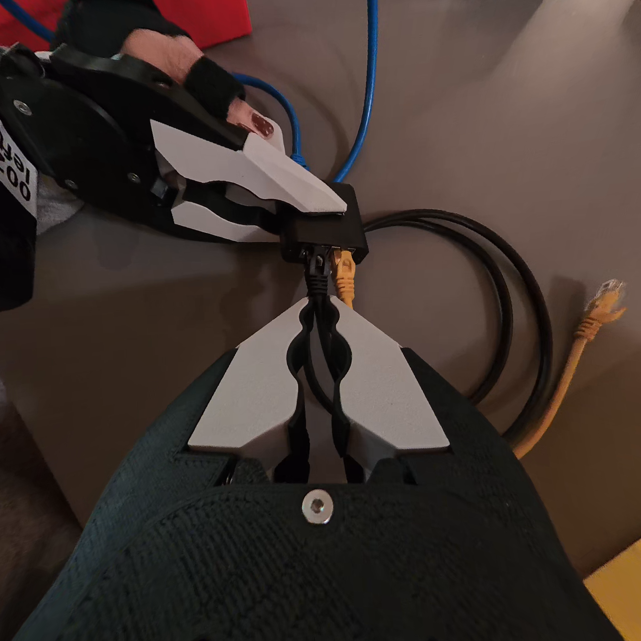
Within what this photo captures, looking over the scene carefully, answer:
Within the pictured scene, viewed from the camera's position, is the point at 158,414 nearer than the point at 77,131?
No

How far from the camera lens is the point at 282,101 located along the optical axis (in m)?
0.218

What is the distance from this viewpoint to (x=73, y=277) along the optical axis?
21.1 cm

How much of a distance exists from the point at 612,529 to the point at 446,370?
0.123m

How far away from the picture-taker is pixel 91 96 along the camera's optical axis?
0.112m

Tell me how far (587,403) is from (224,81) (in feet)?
0.901

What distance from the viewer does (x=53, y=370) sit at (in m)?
0.197

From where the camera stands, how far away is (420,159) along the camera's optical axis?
0.210 meters

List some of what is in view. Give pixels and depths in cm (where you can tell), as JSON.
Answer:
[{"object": "switch", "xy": [322, 222], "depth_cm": 15.6}, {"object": "yellow sheet", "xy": [617, 589], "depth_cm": 13.5}, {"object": "black plug", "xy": [316, 268], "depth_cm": 15.0}, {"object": "grey table", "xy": [485, 104], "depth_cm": 21.4}, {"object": "black ethernet cord", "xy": [321, 333]}, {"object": "loose yellow plug", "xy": [603, 301], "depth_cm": 16.8}]

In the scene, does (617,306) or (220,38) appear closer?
(617,306)

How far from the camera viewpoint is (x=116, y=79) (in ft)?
0.346

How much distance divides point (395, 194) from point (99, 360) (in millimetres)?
253

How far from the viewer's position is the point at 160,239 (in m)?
0.212

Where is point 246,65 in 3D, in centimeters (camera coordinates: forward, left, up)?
(23.8, 6.6, 22.6)

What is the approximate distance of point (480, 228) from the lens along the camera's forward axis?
18.7 cm

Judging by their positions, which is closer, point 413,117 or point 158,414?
point 158,414

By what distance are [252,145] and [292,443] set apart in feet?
0.436

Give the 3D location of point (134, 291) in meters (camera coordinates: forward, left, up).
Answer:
(0.205, 0.142, 0.022)
